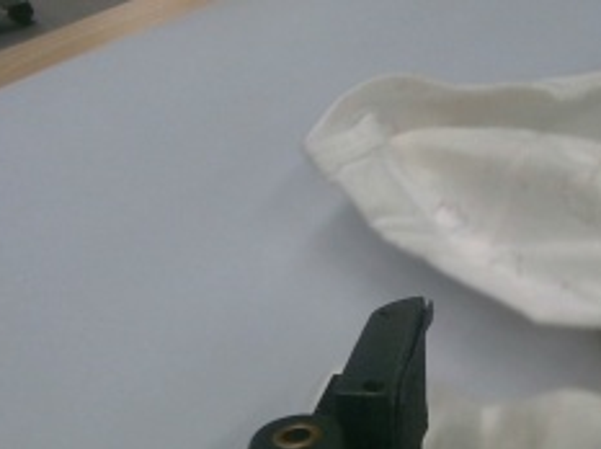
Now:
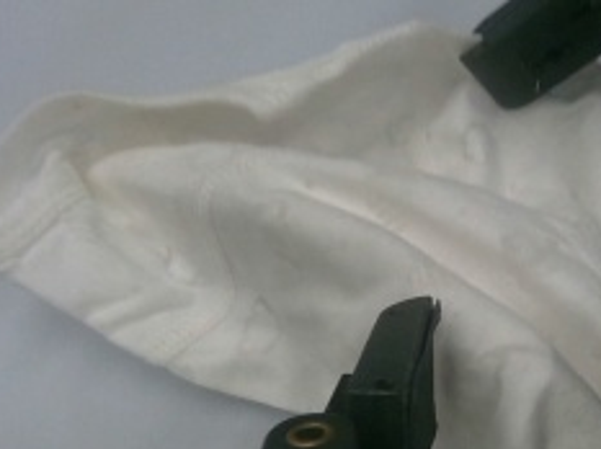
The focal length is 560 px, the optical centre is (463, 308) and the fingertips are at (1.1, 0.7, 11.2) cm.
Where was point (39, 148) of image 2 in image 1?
[360, 109]
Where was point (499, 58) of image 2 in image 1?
out of view
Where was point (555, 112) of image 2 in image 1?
out of view
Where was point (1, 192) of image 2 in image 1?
[333, 126]
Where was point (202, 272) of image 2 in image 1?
[471, 224]
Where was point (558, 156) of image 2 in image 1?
out of view
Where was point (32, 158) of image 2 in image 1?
[353, 115]
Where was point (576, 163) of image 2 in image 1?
out of view
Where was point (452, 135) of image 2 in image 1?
out of view
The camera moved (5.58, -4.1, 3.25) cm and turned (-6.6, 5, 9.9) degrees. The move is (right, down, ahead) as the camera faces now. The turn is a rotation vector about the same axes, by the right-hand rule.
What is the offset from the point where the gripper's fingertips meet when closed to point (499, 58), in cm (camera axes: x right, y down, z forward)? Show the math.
Match in image 1: out of view, so can't triangulate
Depth: about 16.7 cm
Right of the camera = (x - centre x) * depth / focal length = (499 - 463) * 16.7 / 560 = 1.1 cm
Down from the camera = (y - centre y) * depth / focal length = (58 - 308) * 16.7 / 560 = -7.5 cm
Offset = (right, down, depth) - fingertips = (1.1, -7.5, 16.7) - (1.1, 0.7, 11.2) = (0.0, -8.2, 5.5) cm
Between the fingers? no
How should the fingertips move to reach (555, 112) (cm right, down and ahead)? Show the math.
Match in image 1: out of view, so can't triangulate
Depth: about 18.3 cm
Right of the camera = (x - centre x) * depth / focal length = (555 - 463) * 18.3 / 560 = 3.0 cm
Down from the camera = (y - centre y) * depth / focal length = (112 - 308) * 18.3 / 560 = -6.4 cm
Offset = (right, down, depth) - fingertips = (3.0, -6.4, 18.3) - (1.1, 0.7, 11.2) = (1.9, -7.1, 7.1) cm
Between the fingers? no
